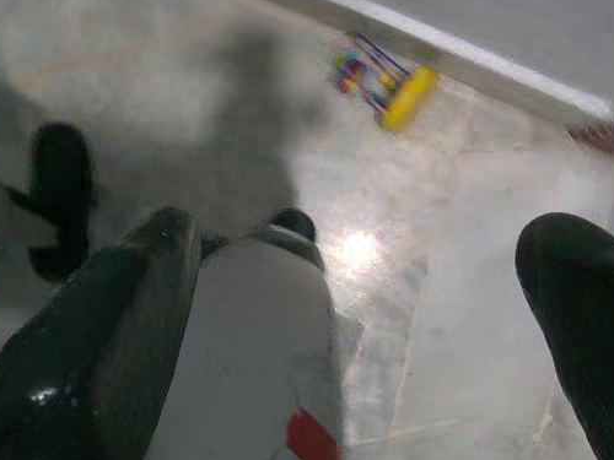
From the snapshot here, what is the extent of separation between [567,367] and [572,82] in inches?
19.16

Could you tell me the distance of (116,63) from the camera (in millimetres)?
600

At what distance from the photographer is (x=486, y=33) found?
0.45 metres

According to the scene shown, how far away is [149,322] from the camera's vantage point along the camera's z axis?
0.07 metres

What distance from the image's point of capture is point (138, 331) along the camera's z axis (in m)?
0.07

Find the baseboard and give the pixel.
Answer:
[354,7]

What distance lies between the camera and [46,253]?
22.88 inches

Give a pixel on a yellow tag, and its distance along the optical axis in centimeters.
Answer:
[386, 82], 57.6 centimeters

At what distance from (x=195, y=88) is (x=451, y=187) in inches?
13.16

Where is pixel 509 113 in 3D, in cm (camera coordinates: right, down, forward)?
(24.5, -14.2, 59.4)

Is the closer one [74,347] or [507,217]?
[74,347]

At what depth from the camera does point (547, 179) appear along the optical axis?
607 mm

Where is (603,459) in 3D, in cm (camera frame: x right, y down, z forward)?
(4.5, 3.5, 7.7)

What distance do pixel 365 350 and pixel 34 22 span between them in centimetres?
57.2

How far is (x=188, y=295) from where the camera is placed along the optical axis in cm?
9.8

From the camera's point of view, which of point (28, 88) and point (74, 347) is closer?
point (74, 347)

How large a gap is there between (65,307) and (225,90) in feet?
1.86

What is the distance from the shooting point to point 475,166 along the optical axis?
605mm

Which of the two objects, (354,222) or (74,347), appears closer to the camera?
(74,347)
